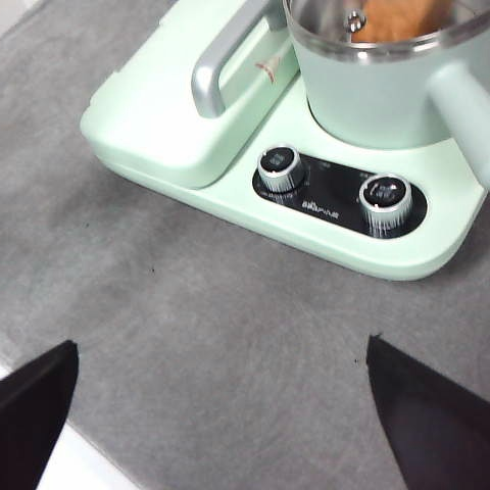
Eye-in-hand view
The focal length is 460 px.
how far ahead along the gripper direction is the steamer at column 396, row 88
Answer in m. 0.210 metres more.
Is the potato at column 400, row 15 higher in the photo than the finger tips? Yes.
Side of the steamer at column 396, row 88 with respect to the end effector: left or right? Confirmed: right.
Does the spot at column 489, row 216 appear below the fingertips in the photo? No.
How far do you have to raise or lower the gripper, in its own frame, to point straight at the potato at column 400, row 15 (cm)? Move the gripper 10.2 centimetres up.
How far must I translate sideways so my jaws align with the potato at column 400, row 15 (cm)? Probably 11.8 centimetres right.
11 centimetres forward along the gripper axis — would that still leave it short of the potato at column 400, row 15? yes
